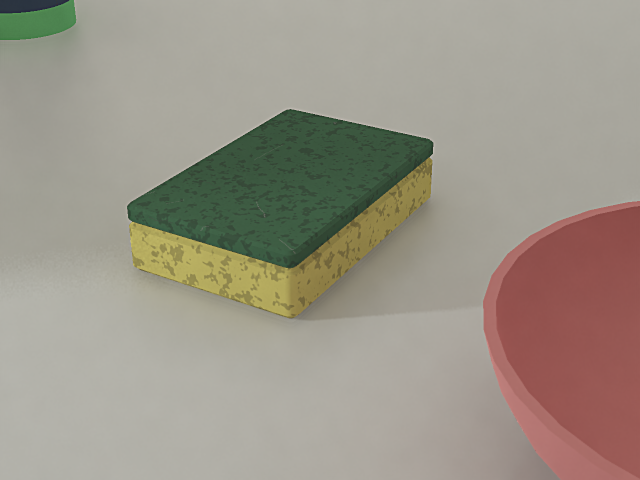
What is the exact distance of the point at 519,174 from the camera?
408 mm

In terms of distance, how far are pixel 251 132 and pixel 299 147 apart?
0.023m

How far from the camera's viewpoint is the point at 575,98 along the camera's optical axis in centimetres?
48.2

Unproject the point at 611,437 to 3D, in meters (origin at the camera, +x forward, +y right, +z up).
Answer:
(0.259, 0.074, -0.050)

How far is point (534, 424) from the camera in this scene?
209 millimetres

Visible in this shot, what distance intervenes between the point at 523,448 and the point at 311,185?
121 mm

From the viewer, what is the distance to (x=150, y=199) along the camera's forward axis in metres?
0.334

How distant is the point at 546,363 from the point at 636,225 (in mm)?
54

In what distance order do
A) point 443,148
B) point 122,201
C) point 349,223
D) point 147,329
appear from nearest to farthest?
point 147,329, point 349,223, point 122,201, point 443,148

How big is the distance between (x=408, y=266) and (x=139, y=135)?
158 millimetres

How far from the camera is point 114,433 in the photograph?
268 mm

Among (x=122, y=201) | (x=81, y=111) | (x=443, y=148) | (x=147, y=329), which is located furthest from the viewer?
(x=81, y=111)

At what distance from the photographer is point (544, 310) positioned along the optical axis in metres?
0.272

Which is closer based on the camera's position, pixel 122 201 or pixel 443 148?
pixel 122 201

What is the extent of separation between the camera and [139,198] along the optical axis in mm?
335

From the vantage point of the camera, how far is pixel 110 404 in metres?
0.279

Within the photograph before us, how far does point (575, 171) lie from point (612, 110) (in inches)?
2.89

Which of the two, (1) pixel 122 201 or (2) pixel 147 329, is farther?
(1) pixel 122 201

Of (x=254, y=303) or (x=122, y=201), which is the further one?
(x=122, y=201)

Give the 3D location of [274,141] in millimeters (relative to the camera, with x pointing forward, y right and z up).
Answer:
(376, -17, 36)

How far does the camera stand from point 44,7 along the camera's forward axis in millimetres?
563

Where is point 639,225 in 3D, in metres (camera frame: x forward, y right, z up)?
(0.290, 0.091, 0.004)

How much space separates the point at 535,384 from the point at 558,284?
0.035 metres
